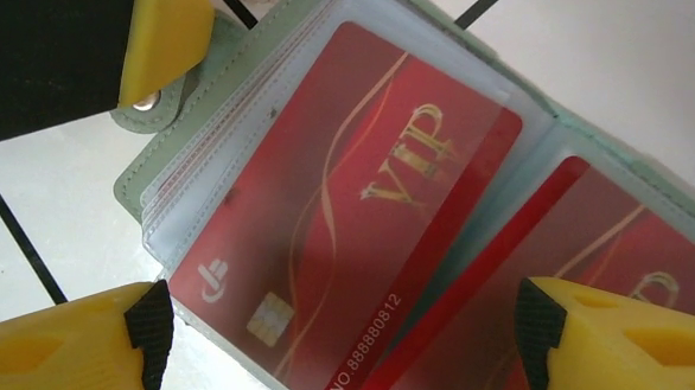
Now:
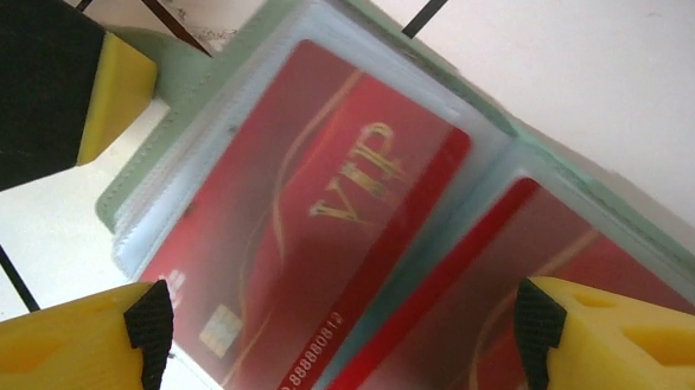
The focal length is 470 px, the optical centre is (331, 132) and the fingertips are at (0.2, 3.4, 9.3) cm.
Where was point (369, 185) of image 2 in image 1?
[421, 167]
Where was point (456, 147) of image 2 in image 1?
[505, 128]
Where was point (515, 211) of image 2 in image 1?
[565, 189]
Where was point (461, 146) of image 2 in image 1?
[511, 127]
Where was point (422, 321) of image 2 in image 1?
[469, 306]
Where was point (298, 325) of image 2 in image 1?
[353, 309]
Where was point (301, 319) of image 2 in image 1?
[357, 303]
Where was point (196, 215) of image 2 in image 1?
[237, 200]
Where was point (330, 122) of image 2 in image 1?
[378, 104]
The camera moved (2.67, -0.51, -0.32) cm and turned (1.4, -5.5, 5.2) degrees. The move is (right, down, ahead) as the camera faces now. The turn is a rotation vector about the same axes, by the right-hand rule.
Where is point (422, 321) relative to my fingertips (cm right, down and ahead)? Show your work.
Match in image 1: (469, 306)
Lens distortion: small
Without the rotation = (469, 306) rotated by (-1.4, 5.5, -5.2) degrees = (538, 310)
Shift in x = 538 − 422 = 116 px
Pixels from centre = 538 − 331 = 207 px
Depth = (focal length × move right − pixels from centre × move ahead) / shift = (470 × 2.67 − 207 × (-0.32)) / 116 = (1254.9 − (-66.24)) / 116 = 1321.14 / 116 = 11.4 cm
Right of the camera = (x − centre x) × depth / focal length = (422 − 331) × 11.4 / 470 = 2.2 cm
Down from the camera = (y − centre y) × depth / focal length = (321 − 132) × 11.4 / 470 = 4.6 cm
From the fingertips = (right, down, depth) − fingertips = (2.2, 4.6, 11.4) − (0.2, 3.4, 9.3) = (2.0, 1.2, 2.1) cm
If I closed now, would that point be between the fingertips? no
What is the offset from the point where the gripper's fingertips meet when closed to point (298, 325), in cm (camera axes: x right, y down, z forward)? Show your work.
Match in image 1: (353, 309)
Lens distortion: small
Without the rotation = (353, 309) rotated by (-1.4, 5.5, -5.2) degrees = (416, 319)
Shift in x = 416 − 298 = 118 px
Pixels from centre = 416 − 331 = 85 px
Depth = (focal length × move right − pixels from centre × move ahead) / shift = (470 × 2.67 − 85 × (-0.32)) / 118 = (1254.9 − (-27.2)) / 118 = 1282.1 / 118 = 10.9 cm
Right of the camera = (x − centre x) × depth / focal length = (298 − 331) × 10.9 / 470 = -0.8 cm
Down from the camera = (y − centre y) × depth / focal length = (325 − 132) × 10.9 / 470 = 4.5 cm
From the fingertips = (right, down, depth) − fingertips = (-0.8, 4.5, 10.9) − (0.2, 3.4, 9.3) = (-1.0, 1.1, 1.6) cm
If I closed now, would that point be between the fingertips? maybe
